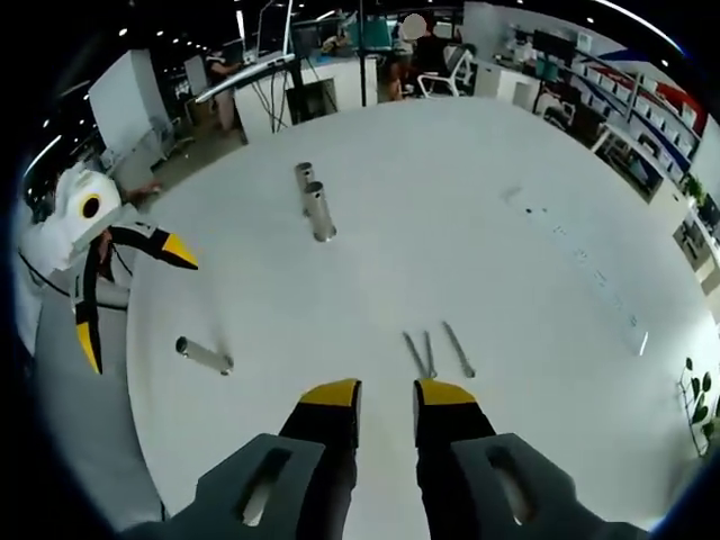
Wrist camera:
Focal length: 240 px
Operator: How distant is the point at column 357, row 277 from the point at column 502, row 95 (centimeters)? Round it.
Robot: 352 cm
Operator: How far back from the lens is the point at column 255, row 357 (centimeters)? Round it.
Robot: 18 cm
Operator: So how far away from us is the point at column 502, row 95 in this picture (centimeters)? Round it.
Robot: 215 cm
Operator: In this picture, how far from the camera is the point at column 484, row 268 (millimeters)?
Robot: 222 mm
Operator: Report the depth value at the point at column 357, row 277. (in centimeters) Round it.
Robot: 22 cm
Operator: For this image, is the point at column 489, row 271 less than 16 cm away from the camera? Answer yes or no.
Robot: No
